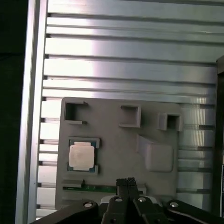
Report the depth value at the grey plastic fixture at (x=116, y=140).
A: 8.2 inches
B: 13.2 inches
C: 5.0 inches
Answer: B: 13.2 inches
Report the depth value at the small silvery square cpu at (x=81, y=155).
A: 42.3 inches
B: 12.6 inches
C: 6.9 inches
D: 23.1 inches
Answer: B: 12.6 inches
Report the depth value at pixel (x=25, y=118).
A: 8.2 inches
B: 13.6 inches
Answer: B: 13.6 inches
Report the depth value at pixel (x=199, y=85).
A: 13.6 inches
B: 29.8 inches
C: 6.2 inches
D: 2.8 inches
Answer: A: 13.6 inches
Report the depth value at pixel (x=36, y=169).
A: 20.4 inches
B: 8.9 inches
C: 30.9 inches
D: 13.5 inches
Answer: D: 13.5 inches
